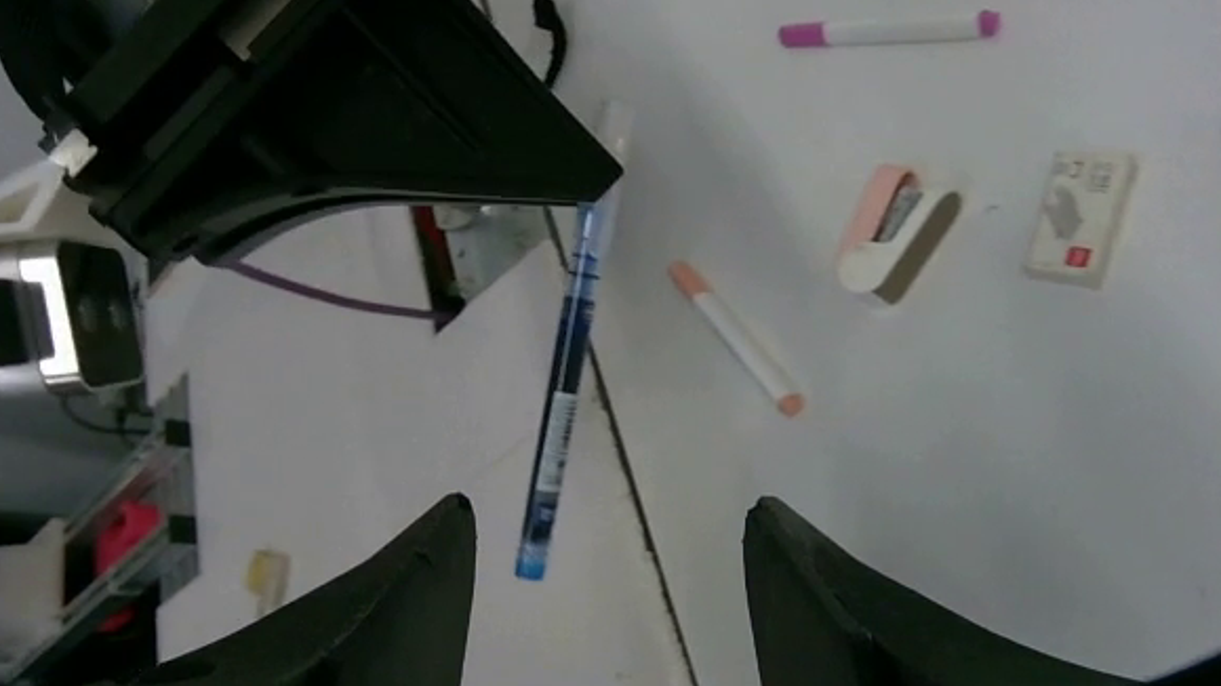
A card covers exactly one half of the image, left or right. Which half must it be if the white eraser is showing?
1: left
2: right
1
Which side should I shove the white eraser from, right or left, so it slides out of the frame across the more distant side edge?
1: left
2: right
2
